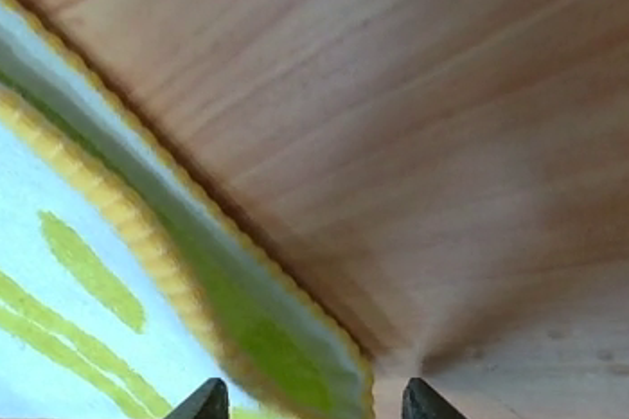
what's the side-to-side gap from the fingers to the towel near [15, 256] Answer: 8.2 centimetres left to line up with the towel.
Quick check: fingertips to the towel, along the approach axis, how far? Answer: Approx. 5.0 centimetres.
